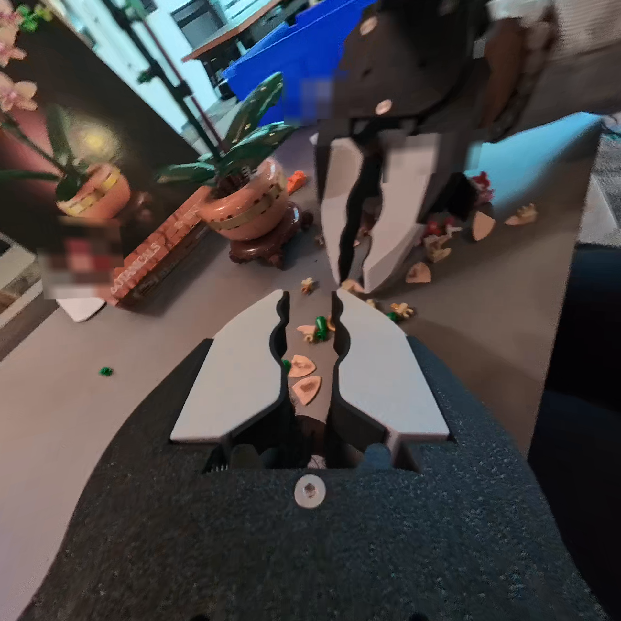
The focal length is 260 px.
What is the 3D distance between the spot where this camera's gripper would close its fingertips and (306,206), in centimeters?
18.5

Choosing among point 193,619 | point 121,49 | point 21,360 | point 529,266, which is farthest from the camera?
point 121,49

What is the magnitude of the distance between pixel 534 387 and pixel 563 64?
0.564 ft

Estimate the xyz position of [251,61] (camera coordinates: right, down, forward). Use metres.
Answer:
(-0.085, -0.358, 0.375)

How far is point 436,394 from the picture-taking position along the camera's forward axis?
7.3 centimetres

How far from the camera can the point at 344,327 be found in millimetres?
99

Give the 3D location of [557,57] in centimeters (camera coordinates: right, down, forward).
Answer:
(13.1, -13.4, 13.8)

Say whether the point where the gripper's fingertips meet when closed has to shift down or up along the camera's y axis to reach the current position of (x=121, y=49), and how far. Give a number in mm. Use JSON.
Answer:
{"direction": "up", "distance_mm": 3498}

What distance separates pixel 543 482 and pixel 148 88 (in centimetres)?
560.5

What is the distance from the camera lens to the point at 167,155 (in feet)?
0.924

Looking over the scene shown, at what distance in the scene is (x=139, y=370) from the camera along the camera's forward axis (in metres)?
0.245

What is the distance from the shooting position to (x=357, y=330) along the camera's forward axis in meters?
0.097

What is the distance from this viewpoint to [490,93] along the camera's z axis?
0.478 feet

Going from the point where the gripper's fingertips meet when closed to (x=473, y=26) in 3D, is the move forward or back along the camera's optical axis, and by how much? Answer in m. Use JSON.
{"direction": "back", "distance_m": 0.030}

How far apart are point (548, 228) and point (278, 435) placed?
0.677 feet

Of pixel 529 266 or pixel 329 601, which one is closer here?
pixel 329 601

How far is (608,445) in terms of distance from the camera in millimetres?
194

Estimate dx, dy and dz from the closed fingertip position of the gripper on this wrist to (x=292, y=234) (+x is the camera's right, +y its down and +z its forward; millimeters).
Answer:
(-17, -61, 98)

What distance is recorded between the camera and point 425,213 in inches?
5.50

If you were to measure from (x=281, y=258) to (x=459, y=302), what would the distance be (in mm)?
150

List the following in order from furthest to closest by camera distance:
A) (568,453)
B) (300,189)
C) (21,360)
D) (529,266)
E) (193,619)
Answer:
(21,360), (300,189), (568,453), (529,266), (193,619)

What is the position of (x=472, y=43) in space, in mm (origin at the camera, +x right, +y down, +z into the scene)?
(72, -118, 115)

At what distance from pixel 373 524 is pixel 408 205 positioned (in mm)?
144

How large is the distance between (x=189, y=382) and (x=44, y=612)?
4.5 centimetres

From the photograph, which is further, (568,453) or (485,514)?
(568,453)

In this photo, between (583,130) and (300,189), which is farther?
(300,189)

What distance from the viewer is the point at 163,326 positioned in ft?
0.885
